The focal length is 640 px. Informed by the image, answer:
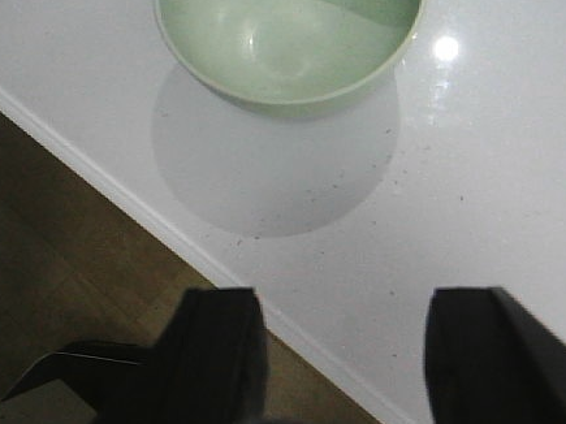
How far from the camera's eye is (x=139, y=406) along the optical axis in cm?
8.5

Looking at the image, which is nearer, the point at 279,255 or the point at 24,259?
the point at 279,255

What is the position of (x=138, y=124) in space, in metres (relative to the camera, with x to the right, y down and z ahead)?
(-0.080, -0.049, 0.362)

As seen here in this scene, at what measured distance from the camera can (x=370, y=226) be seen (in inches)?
13.02

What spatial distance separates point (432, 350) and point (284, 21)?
0.287 meters

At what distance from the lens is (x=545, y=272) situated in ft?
1.034

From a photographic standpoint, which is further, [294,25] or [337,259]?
[294,25]

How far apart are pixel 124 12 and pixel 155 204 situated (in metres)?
0.125

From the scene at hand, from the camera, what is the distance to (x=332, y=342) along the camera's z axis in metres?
0.316

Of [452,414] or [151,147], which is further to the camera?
[151,147]

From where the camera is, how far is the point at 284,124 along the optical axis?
35.2 cm

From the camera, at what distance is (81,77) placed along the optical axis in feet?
1.228

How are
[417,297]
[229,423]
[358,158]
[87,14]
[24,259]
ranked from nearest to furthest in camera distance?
1. [229,423]
2. [417,297]
3. [358,158]
4. [87,14]
5. [24,259]

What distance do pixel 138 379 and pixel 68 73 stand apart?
321 millimetres

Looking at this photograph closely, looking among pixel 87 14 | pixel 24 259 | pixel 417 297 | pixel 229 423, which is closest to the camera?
pixel 229 423

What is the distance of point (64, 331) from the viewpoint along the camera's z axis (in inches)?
41.32

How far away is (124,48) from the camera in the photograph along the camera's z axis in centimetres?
37.8

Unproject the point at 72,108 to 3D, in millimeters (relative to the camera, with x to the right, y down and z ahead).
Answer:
(-118, -59, 369)

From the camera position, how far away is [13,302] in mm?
1072

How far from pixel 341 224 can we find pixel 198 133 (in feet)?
0.311

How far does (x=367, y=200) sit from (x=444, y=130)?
59mm

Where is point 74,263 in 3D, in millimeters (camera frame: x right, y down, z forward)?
(-336, 81, 1082)

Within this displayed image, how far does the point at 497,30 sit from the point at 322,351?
0.207 metres
